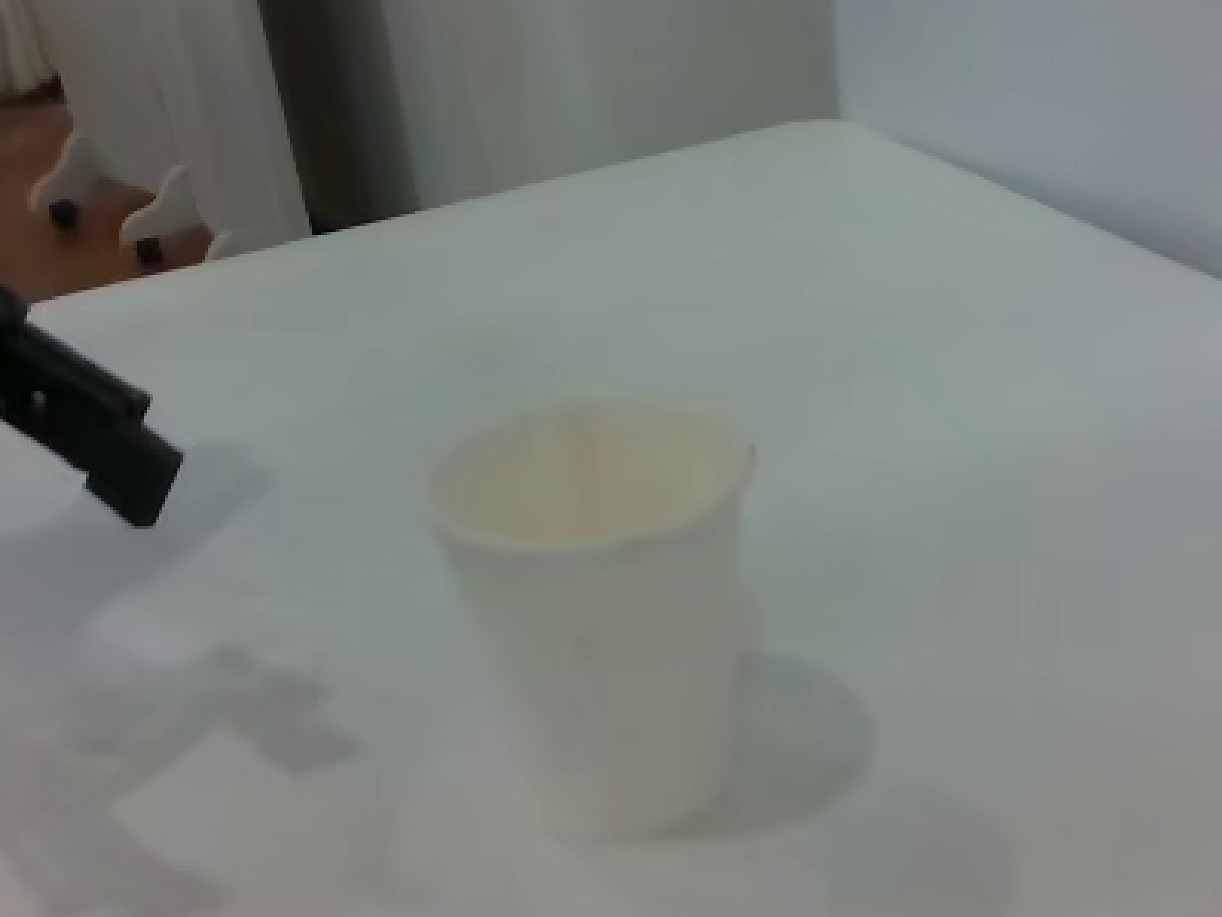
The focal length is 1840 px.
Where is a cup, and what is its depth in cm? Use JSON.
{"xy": [643, 576], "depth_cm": 36.9}
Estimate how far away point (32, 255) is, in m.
2.19
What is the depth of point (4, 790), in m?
0.44
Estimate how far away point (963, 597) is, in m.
0.48
